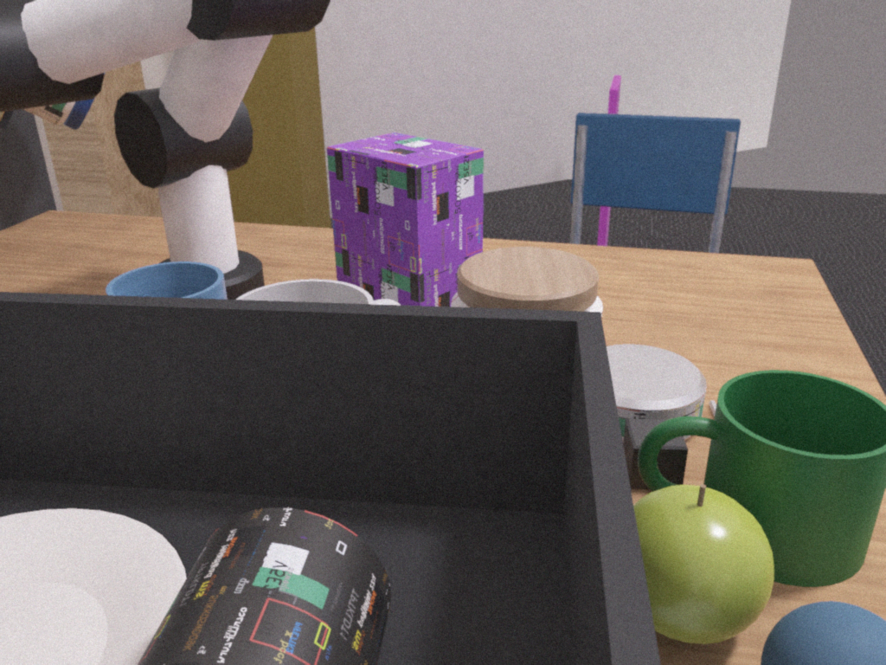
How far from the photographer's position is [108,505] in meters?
0.436

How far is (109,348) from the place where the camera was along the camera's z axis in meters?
0.410

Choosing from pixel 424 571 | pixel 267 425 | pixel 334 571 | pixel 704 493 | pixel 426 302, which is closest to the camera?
pixel 334 571

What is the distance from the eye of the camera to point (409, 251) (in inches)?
19.84

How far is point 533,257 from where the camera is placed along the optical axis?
0.440 meters

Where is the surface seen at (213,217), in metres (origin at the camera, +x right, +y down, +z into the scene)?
(-0.194, -0.097, 0.649)

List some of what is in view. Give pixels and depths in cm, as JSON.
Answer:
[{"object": "mug", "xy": [786, 483], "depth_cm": 35.7}]

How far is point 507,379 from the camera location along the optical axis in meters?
0.391

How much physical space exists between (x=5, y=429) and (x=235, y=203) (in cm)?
297.6

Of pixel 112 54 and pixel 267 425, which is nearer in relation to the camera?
pixel 267 425

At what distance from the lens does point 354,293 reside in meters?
0.483

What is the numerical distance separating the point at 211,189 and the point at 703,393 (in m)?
0.419

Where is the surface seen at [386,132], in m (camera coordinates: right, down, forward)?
(-0.299, -1.056, 4.060)

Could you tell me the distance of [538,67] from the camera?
14.274 feet

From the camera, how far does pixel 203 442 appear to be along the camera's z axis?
0.430 meters

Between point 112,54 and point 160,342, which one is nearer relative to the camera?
point 160,342

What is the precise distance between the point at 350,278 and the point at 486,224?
11.319ft

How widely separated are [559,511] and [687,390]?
0.399ft
